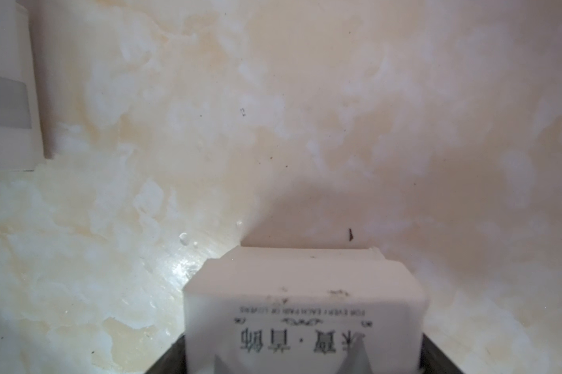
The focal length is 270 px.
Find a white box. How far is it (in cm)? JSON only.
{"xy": [267, 300], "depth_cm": 7.9}
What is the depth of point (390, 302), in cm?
7.8
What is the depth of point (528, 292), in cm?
12.8
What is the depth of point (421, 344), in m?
0.080
